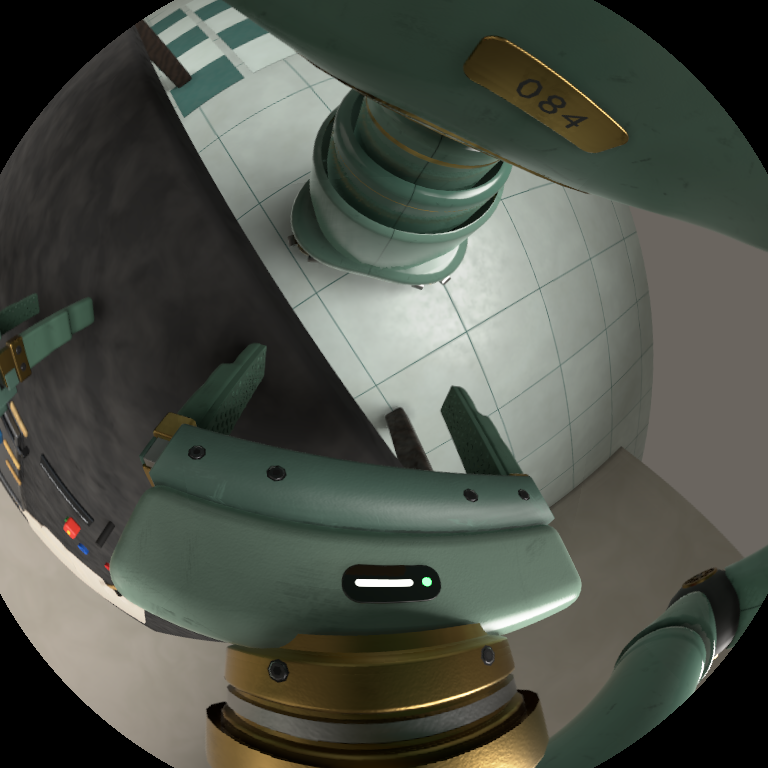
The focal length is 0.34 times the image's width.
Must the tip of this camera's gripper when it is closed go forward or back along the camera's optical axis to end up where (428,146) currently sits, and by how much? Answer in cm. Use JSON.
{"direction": "forward", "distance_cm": 2.1}

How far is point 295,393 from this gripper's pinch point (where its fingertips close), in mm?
58

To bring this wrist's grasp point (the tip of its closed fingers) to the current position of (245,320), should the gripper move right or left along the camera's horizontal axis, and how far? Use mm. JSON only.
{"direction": "left", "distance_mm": 79}

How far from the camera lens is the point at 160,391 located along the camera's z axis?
163 mm

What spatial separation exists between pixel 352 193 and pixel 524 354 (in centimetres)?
99.0

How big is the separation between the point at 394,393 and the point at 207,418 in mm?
936

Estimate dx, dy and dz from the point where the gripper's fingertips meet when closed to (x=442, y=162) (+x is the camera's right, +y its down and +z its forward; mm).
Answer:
(73, -219, 42)

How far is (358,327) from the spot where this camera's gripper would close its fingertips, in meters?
0.776

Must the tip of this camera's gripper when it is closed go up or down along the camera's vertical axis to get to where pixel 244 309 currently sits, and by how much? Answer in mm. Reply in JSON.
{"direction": "up", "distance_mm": 48}

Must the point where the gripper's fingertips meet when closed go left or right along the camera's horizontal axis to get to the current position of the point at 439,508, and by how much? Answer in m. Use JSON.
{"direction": "right", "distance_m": 0.028}

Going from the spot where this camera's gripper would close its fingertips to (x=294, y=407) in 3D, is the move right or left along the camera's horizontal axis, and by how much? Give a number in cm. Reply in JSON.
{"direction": "left", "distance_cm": 5.1}

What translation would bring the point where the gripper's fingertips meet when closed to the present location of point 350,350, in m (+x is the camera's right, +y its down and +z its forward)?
(-0.104, -0.116, 0.773)

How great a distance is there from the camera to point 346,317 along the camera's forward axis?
0.881 m

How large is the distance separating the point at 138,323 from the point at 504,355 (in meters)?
1.120

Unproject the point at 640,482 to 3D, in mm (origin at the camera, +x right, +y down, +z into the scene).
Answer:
(1800, 691, 1127)

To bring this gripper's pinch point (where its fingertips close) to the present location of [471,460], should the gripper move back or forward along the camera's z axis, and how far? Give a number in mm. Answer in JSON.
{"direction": "back", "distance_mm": 33}

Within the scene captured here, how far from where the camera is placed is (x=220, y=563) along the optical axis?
0.032 m

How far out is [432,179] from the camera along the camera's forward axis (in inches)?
9.21

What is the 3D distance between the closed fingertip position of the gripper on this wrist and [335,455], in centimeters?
8.3

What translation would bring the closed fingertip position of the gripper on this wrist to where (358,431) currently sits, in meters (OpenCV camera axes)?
(-0.005, 0.040, 0.052)
